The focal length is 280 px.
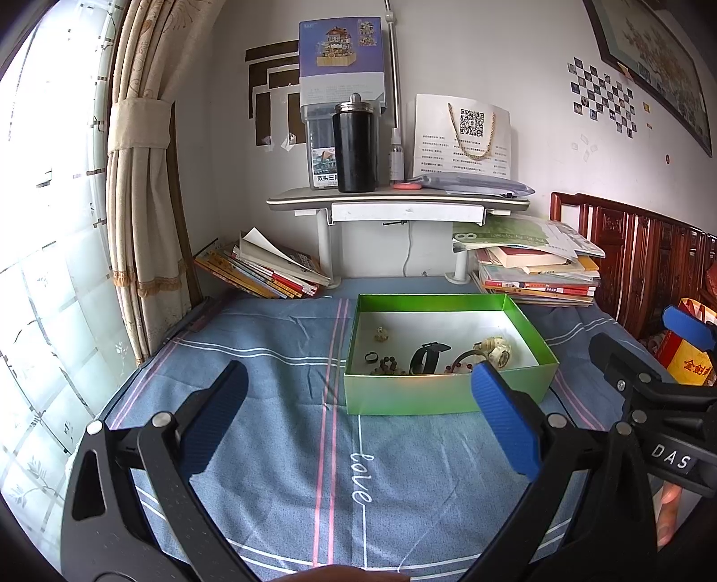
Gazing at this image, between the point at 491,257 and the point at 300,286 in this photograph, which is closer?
the point at 491,257

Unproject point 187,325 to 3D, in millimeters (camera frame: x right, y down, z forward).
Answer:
(-368, 89, 509)

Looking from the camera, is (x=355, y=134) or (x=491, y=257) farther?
(x=491, y=257)

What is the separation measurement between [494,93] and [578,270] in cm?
51.5

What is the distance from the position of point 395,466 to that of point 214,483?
206 millimetres

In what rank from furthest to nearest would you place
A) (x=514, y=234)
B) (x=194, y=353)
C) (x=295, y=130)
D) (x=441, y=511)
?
(x=295, y=130)
(x=514, y=234)
(x=194, y=353)
(x=441, y=511)

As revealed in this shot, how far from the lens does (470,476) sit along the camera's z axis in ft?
0.748

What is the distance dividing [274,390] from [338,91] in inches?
23.58

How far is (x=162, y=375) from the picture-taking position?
36.8 centimetres

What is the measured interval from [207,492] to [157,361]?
0.301m

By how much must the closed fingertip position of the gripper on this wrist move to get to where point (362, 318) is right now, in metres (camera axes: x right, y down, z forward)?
(0.007, 0.026, 0.353)

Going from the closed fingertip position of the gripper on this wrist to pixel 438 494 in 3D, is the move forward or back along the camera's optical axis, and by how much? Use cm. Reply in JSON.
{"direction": "forward", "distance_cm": 8.2}

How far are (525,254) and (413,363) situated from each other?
0.311 metres

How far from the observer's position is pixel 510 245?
1.432 feet

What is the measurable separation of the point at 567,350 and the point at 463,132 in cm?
48.3

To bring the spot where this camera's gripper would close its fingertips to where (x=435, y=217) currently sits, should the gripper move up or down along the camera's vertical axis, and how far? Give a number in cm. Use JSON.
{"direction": "up", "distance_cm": 13.9}

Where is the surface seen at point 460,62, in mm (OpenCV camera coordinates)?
(276, -598, 522)

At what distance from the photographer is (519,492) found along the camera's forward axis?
191mm

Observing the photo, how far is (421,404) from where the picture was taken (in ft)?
1.007

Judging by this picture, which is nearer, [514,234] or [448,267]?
[514,234]

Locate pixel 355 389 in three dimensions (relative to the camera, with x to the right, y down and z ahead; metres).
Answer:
(-0.004, 0.122, 0.304)

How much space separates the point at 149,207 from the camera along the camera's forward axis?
0.371 m

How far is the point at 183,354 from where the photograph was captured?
0.430 metres

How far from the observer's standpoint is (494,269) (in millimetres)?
520

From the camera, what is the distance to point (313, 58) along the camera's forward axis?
1.519 feet

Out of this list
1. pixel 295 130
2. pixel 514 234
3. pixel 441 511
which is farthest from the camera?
pixel 295 130

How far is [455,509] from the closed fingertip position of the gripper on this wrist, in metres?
0.221
